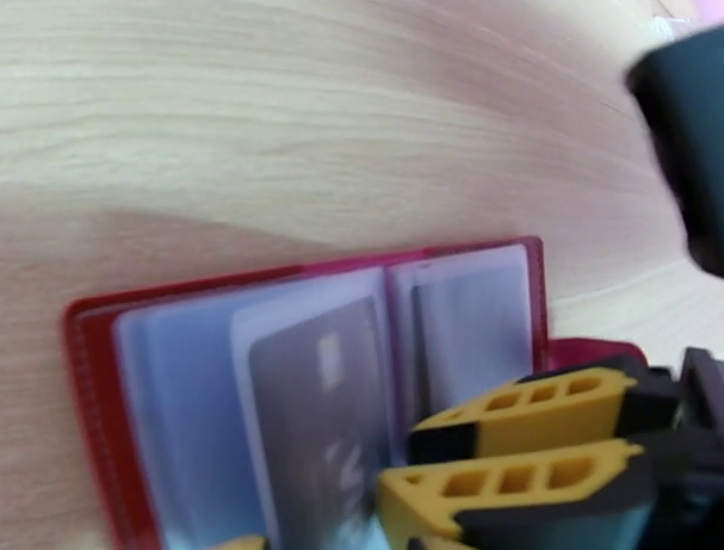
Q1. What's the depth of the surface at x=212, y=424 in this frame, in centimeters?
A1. Approximately 10.1 cm.

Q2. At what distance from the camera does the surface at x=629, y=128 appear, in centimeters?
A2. Approximately 24.8 cm.

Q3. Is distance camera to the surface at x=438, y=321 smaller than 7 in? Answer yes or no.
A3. Yes.

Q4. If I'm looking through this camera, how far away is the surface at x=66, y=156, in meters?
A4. Approximately 0.091 m.

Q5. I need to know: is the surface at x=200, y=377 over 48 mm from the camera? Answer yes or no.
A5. Yes.

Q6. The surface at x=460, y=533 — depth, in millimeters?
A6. Approximately 82 mm.

